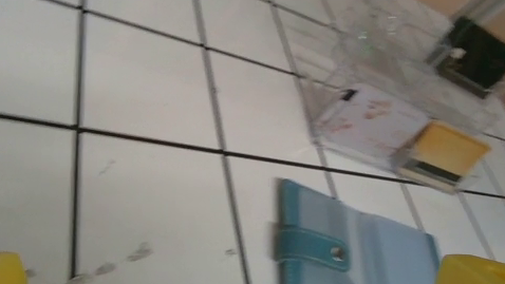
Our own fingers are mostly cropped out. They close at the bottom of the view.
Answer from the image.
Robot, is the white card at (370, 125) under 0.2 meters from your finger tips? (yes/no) No
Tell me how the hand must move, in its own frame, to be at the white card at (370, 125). Right: 0.122 meters, down: 0.090 meters and forward: 0.253 meters
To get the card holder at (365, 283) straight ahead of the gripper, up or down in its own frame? Down
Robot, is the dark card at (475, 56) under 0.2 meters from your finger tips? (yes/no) No
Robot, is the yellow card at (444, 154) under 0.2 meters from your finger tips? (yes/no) No
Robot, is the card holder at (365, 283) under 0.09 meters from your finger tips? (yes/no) No
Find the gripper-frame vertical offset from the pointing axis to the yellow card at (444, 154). Down: 0.131 meters
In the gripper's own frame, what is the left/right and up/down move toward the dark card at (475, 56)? Right: 0.235 meters and down: 0.047 meters
